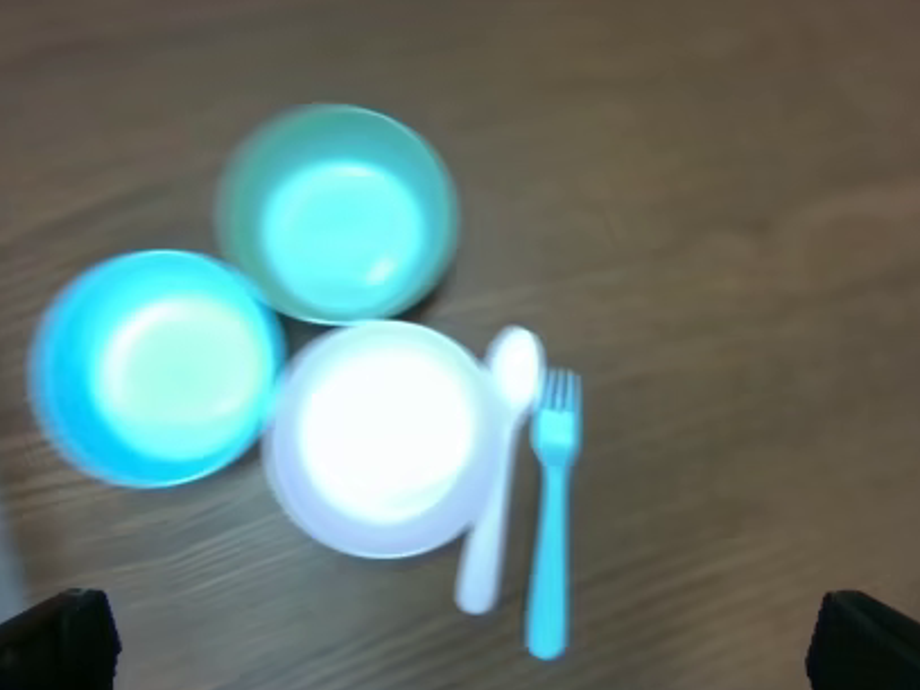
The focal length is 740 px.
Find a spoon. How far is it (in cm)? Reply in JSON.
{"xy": [514, 354], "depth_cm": 42.5}
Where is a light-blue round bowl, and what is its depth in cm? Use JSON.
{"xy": [157, 351], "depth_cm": 41.7}
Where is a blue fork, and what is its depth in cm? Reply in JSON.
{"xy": [559, 408], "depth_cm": 42.5}
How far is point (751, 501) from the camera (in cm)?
42.9
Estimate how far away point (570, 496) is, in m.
0.424
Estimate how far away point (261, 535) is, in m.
0.411
